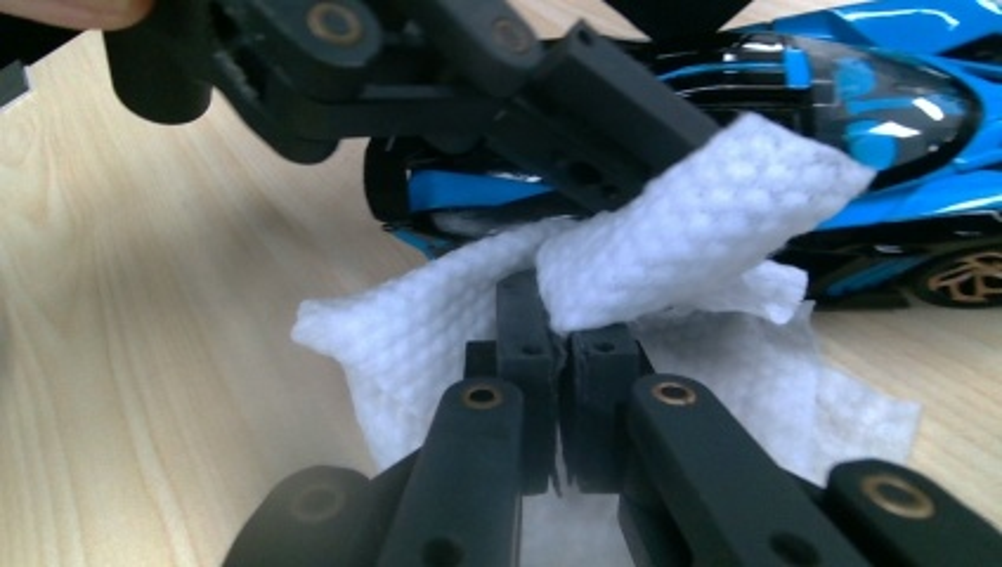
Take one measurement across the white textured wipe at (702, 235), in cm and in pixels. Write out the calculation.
Real span ≈ 1.7 cm
Opposite edges: (664, 175), (733, 282)
Apparent span = √((733 − 664)² + (282 − 175)²) = 127 px
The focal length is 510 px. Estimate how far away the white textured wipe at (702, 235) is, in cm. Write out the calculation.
Depth = focal length × real span / apparent span = 510 × 1.7 / 127 = 6.8 cm
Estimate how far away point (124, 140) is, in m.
0.22
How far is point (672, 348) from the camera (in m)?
0.10
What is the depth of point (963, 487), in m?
0.08
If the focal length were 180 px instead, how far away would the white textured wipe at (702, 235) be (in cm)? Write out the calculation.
Depth = focal length × real span / apparent span = 180 × 1.7 / 127 = 2.4 cm
